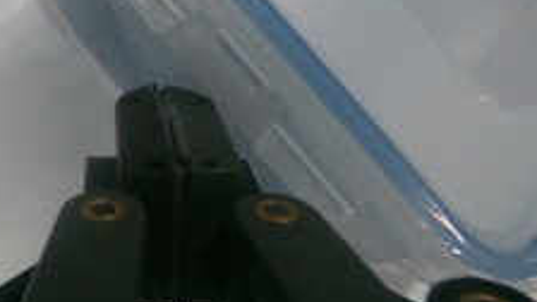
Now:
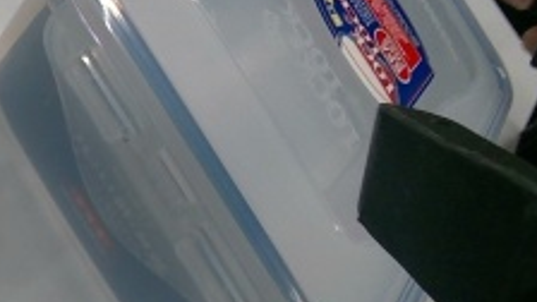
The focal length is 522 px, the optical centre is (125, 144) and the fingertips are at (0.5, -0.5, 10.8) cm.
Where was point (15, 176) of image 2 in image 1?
[94, 89]
